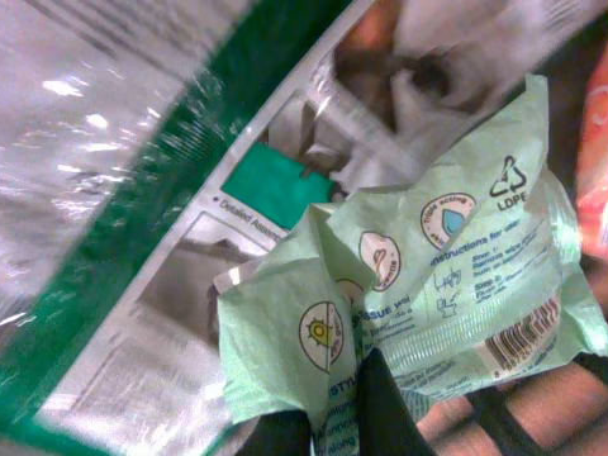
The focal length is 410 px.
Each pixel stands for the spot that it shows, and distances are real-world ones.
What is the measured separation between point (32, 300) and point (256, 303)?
87mm

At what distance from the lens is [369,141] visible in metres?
0.125

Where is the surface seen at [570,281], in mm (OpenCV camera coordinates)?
(82, 17, 119)

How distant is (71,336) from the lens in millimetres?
135

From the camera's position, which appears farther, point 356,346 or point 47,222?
point 47,222

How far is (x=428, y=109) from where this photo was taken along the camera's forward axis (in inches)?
4.82

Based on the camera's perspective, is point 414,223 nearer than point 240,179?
Yes

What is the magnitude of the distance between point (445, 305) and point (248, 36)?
8.5 cm

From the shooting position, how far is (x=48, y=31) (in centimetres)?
10.0

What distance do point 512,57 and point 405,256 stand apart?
0.073 metres

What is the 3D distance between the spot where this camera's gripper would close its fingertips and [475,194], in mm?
54

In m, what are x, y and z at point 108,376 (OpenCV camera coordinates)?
(-0.064, 0.049, 0.141)

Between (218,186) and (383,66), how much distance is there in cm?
5.9

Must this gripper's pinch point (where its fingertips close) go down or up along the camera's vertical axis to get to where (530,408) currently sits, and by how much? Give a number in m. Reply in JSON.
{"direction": "down", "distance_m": 0.022}

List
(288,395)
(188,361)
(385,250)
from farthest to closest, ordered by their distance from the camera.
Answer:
(188,361), (385,250), (288,395)

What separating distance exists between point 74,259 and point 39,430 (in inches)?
2.60

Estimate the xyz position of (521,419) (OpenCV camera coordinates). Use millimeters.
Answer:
(67, 59, 121)

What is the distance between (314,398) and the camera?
7.3 centimetres

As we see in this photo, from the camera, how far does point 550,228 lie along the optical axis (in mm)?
105

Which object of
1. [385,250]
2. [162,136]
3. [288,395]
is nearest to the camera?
[288,395]

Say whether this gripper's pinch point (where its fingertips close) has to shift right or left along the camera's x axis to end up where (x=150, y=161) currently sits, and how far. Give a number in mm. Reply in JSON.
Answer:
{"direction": "left", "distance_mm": 50}

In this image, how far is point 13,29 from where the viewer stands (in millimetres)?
100

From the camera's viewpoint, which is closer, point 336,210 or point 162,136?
point 336,210

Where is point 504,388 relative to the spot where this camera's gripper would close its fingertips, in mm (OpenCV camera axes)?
(59, 20, 36)

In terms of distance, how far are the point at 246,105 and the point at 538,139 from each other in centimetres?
7.9

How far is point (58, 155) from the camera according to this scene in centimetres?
11.4

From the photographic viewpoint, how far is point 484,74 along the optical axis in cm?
11.8
